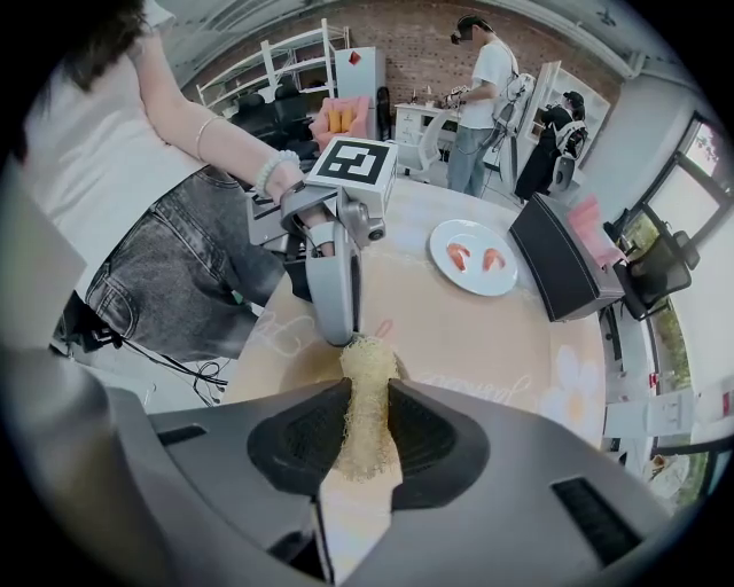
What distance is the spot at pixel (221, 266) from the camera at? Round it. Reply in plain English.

About 10 inches from the camera.

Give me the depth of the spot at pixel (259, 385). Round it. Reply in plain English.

Estimated at 7 inches.

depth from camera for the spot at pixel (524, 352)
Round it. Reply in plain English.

7 inches.

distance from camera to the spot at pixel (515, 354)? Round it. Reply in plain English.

It's roughly 7 inches from the lens.

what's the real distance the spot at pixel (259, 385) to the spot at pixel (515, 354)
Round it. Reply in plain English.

Approximately 13 inches.

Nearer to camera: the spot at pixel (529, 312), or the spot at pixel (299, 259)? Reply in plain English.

The spot at pixel (299, 259), it seems.

